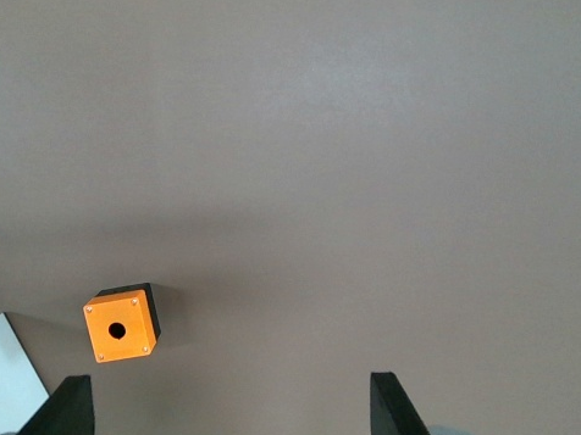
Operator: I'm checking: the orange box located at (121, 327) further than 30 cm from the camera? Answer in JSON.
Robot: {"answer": true}
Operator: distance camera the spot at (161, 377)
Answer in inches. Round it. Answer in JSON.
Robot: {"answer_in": 26}
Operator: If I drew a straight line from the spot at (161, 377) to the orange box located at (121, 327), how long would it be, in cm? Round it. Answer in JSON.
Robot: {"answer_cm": 12}
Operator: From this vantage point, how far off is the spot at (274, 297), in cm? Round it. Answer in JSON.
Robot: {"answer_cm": 66}
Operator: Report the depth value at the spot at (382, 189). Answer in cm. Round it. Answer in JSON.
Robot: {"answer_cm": 64}
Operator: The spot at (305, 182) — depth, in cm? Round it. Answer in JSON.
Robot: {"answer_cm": 63}
